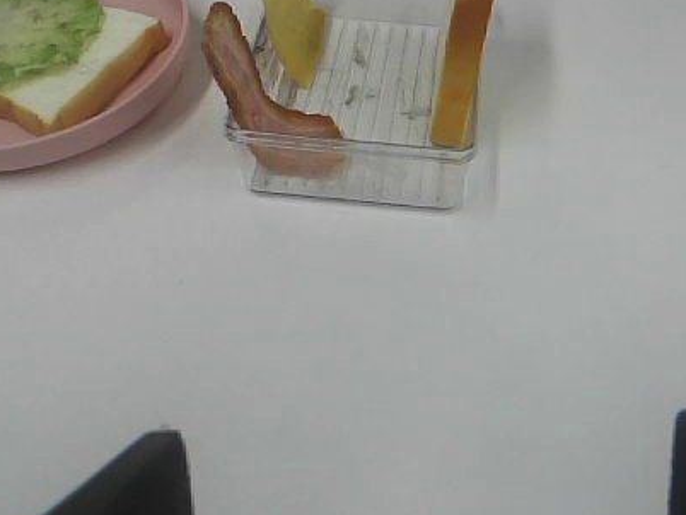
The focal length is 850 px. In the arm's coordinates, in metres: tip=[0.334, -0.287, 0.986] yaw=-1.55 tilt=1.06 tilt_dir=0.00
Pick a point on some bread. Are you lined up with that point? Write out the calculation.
Bread: at (55, 99)
Going straight down, the gripper lands: below the image
Offset right in the image ≈ -0.186 m
Offset up in the image ≈ 0.323 m
Image right, in the arm's axes = (cos(yaw), sin(yaw)) = (cos(-1.55), sin(-1.55)) = (0.021, -1.000)
Image up, in the arm's axes = (-sin(yaw), cos(yaw)) = (1.000, 0.021)
Move = offset right × image right + offset up × image up = -0.186 × (0.021, -1.000) + 0.323 × (1.000, 0.021) = (0.319, 0.193) m
Goal = tip + move = (0.334, -0.287) + (0.319, 0.193) = (0.653, -0.094) m
Length of the move = √(0.319² + 0.193²) = 0.373 m
Lined up (within 0.02 m)? 0.373 ≥ 0.02, so no
